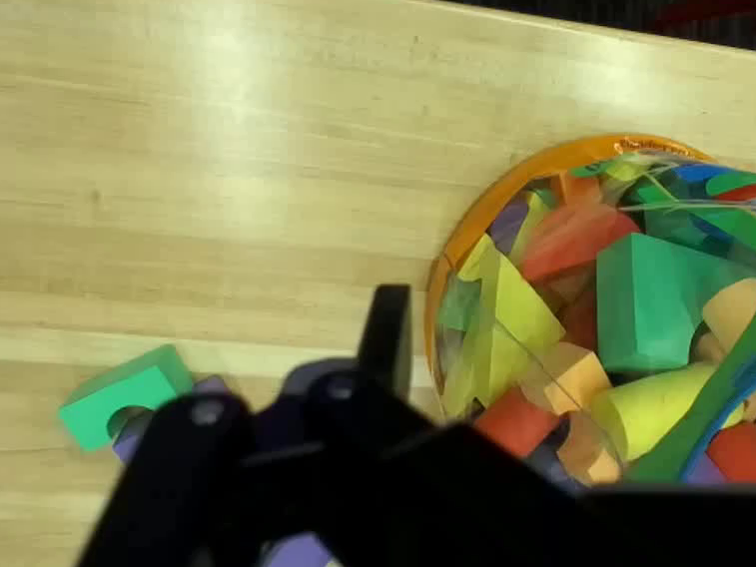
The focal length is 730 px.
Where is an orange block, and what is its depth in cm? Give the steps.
Location: (516, 423)
Endpoints: (491, 404), (540, 440)
Size in pixels = sqrt((540 - 491)**2 + (440 - 404)**2) = 61 px
Actual size ~ 3.7 cm
Distance = focal length * actual size / size in pixels = 730 * 3.7 / 61 = 44.3 cm
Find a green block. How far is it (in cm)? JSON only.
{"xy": [144, 381], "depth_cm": 50.6}
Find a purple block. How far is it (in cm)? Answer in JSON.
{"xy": [300, 558], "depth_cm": 54.5}
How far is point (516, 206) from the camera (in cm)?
52.1
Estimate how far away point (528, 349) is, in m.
0.45
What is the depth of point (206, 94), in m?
0.50
